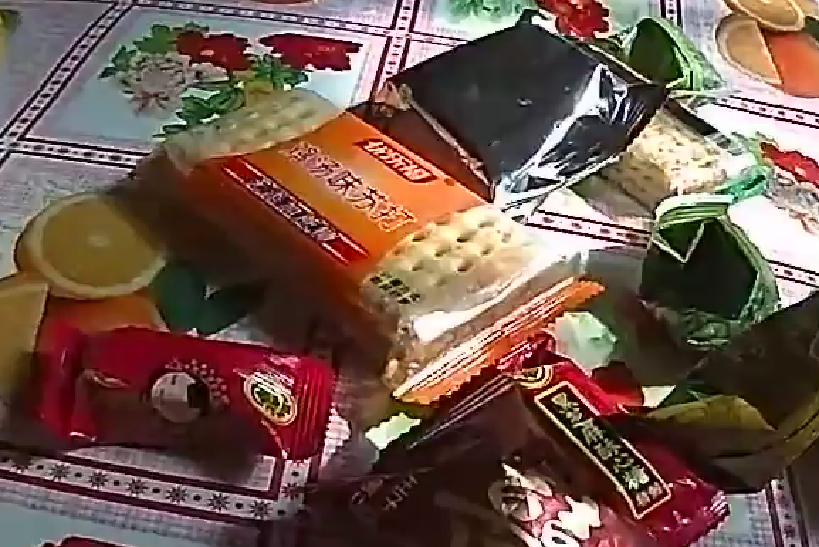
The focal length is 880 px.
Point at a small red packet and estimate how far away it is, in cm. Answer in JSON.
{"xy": [141, 387], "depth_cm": 18.1}
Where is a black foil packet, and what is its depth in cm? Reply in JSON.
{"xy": [520, 111], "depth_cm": 27.1}
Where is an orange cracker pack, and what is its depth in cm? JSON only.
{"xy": [425, 272], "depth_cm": 22.2}
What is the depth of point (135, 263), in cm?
23.4
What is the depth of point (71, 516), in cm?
17.7
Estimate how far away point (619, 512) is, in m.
0.191
